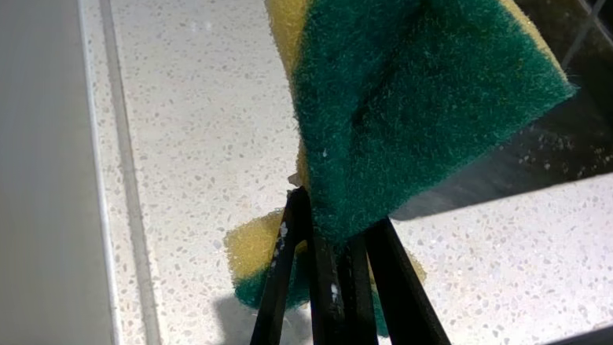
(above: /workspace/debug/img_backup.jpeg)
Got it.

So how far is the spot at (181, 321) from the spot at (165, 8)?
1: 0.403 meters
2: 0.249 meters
2
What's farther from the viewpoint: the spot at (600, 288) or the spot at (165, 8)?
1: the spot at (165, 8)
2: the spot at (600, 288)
1
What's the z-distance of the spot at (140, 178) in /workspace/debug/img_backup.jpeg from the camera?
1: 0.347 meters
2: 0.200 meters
1
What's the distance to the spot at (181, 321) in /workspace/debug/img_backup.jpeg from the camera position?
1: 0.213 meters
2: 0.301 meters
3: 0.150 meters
2
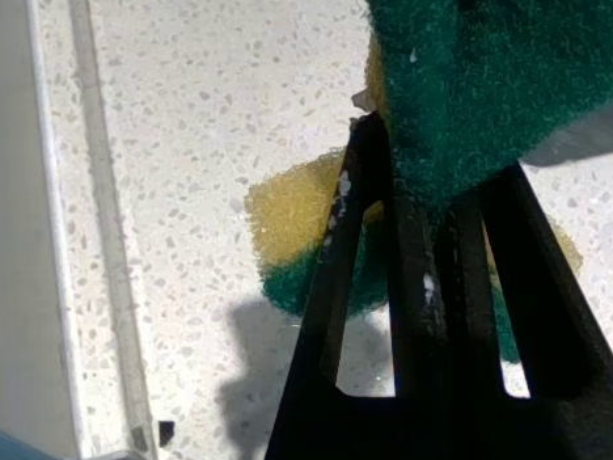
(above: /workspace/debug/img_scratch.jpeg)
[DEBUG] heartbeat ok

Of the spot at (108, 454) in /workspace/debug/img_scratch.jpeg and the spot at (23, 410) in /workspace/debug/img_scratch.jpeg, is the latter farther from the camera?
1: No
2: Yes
1
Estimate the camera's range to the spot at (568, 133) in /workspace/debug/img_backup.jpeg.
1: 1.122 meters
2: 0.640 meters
2
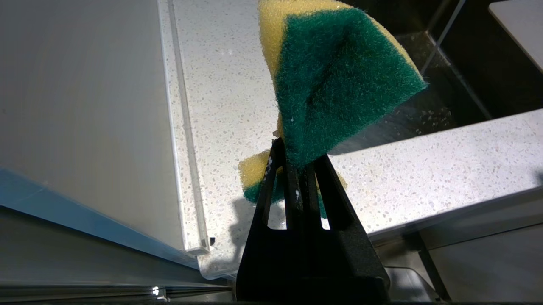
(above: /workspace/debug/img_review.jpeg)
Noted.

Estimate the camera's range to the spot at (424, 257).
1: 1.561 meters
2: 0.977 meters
2
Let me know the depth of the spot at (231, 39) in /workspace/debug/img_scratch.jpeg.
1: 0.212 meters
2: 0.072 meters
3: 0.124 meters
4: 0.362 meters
4
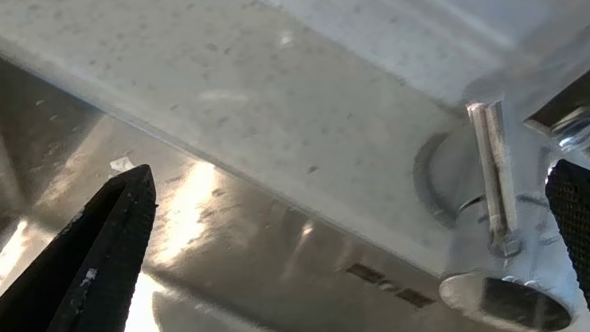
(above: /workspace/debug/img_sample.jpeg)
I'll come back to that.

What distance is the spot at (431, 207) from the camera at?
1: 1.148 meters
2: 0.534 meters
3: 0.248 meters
3
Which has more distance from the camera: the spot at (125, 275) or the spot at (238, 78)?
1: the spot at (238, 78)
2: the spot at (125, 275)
1
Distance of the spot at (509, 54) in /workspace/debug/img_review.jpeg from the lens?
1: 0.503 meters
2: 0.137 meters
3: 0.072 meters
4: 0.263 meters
1
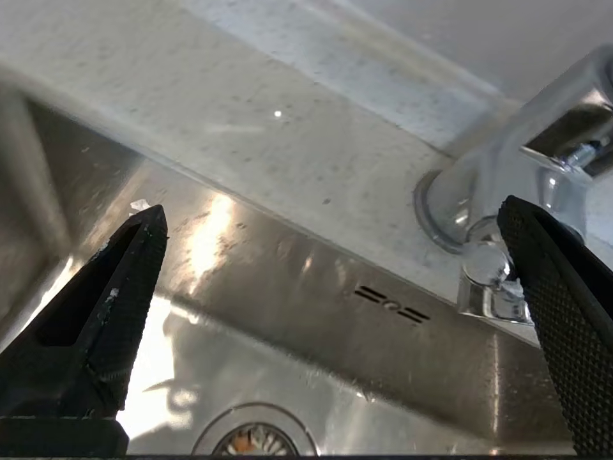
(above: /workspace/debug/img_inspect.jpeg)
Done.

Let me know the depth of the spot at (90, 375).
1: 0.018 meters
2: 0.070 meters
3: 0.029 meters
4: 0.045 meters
2
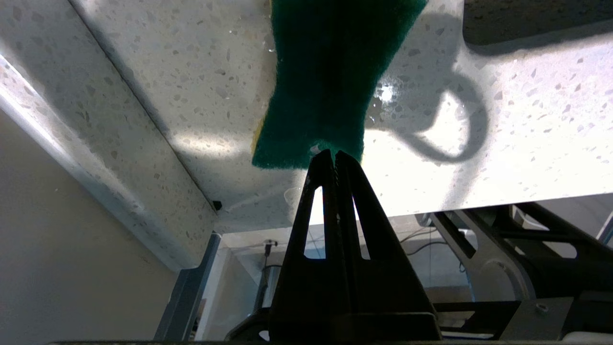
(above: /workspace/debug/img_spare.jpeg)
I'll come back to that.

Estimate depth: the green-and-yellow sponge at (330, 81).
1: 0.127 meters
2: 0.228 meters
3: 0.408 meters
1
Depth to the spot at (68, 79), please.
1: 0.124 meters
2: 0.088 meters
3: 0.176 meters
1
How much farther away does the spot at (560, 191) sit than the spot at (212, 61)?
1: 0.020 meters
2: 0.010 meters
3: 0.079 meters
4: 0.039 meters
4
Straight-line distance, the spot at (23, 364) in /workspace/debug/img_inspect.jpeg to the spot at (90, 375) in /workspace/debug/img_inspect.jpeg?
0.010 meters
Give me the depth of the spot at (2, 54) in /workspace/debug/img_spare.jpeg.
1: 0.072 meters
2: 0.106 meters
2
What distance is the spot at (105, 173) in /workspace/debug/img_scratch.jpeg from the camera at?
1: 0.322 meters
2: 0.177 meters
1
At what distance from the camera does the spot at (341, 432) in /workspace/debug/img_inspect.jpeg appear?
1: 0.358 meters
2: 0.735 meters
1
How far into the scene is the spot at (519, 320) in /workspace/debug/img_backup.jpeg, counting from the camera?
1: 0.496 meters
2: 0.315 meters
2
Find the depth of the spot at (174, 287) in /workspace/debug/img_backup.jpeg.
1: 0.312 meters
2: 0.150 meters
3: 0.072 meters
1
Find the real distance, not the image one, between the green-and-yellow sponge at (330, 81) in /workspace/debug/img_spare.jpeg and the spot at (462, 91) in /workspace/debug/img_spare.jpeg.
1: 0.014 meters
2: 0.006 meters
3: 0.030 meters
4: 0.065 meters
4
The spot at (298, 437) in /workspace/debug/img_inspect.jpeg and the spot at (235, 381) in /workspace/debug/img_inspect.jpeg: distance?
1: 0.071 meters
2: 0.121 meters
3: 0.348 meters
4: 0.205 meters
1
